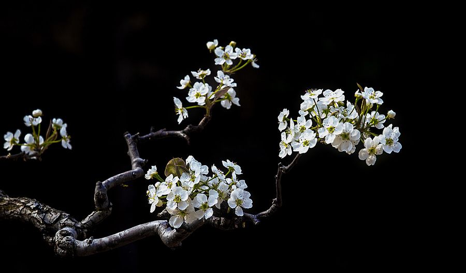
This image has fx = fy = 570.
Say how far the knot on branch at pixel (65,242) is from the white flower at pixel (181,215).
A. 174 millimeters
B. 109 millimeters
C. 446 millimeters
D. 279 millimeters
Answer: A
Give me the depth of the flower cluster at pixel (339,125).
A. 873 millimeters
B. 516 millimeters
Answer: B
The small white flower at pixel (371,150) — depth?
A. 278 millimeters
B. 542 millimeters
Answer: B
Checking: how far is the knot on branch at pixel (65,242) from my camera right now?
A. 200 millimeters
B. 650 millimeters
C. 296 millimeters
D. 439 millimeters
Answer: B
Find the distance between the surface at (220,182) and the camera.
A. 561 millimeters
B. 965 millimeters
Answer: A
